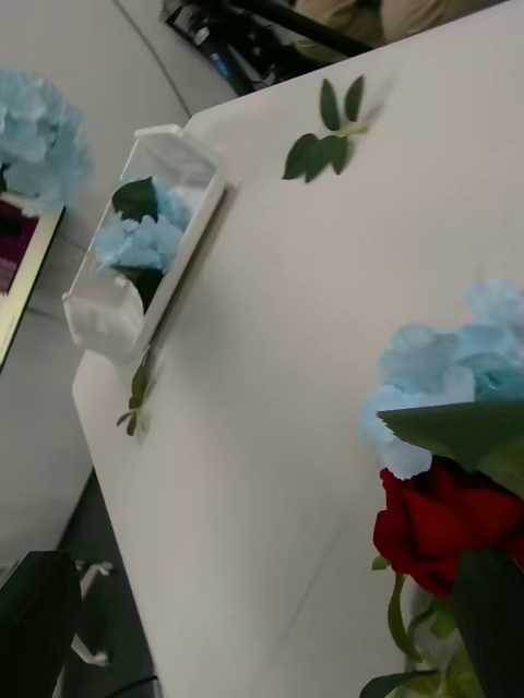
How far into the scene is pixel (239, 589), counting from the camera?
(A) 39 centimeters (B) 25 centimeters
A
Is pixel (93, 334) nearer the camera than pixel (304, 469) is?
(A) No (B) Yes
A
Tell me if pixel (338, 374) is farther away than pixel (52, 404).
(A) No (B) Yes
A
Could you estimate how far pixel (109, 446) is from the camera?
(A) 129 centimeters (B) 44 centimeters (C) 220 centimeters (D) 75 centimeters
D
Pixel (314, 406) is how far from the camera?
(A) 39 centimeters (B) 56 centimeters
A
